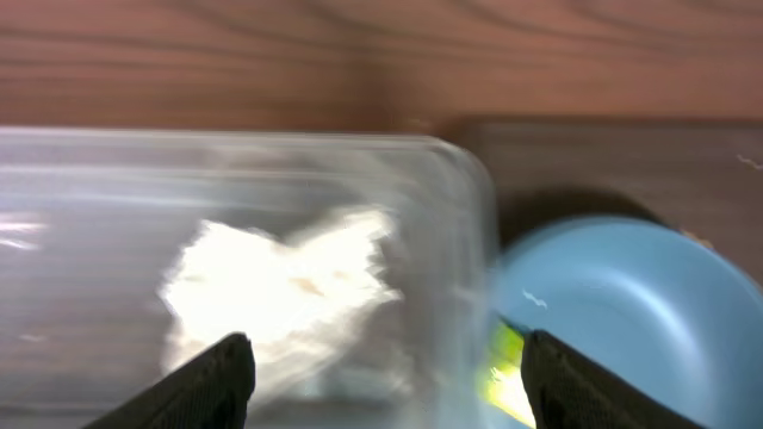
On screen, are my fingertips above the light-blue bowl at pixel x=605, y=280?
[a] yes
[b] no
b
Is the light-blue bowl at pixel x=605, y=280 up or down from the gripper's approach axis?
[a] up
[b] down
b
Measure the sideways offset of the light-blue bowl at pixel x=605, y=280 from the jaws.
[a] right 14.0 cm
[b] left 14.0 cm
a
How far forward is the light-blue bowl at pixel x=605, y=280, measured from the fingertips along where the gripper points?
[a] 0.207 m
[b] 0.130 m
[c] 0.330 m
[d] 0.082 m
b
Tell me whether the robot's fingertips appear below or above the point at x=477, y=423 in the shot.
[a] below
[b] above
b
